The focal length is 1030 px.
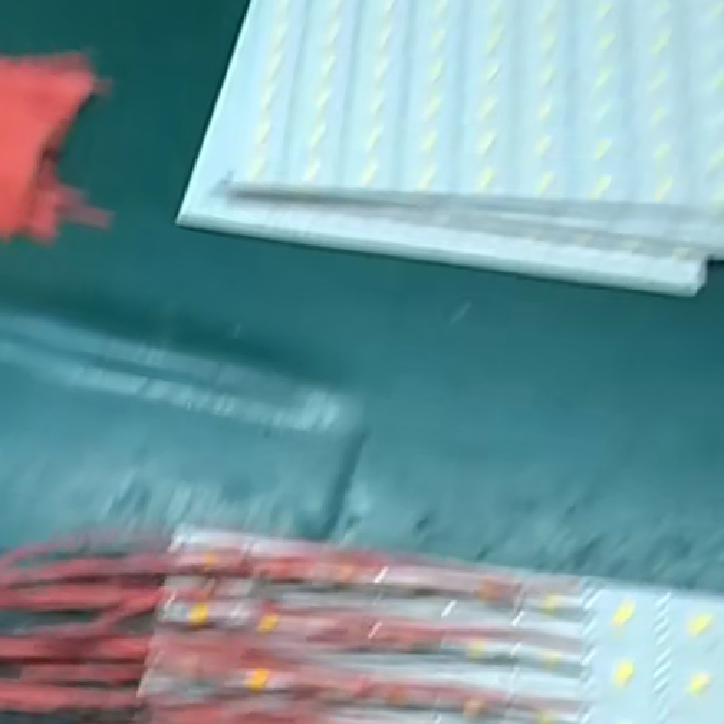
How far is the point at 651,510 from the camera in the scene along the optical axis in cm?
36.9

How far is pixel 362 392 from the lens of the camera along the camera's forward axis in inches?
15.52

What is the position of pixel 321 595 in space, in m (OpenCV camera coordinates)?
(-0.014, 0.081, 0.351)

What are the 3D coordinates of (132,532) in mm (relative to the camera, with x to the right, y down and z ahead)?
(-84, 62, 367)

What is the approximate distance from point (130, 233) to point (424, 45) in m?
0.156

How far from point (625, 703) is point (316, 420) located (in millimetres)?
148

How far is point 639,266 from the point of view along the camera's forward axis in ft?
1.373

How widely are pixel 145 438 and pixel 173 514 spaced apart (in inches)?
1.33

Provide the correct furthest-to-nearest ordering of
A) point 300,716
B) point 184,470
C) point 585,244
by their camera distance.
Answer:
point 585,244
point 184,470
point 300,716

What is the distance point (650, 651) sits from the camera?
0.341 meters

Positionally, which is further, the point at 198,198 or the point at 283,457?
the point at 198,198

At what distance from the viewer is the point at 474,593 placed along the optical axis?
1.152 ft

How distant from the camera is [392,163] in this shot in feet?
1.434

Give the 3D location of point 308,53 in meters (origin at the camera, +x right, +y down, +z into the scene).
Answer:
(-0.025, -0.137, 0.468)

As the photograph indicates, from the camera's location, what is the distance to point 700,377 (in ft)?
1.297

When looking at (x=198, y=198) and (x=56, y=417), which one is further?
(x=198, y=198)

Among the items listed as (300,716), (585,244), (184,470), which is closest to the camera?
(300,716)

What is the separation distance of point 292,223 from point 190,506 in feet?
0.422

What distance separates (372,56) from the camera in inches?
18.30

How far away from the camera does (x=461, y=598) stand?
0.351m

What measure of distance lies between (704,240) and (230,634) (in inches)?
9.51

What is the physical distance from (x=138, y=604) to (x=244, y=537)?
44mm

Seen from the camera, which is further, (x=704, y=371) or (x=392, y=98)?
(x=392, y=98)
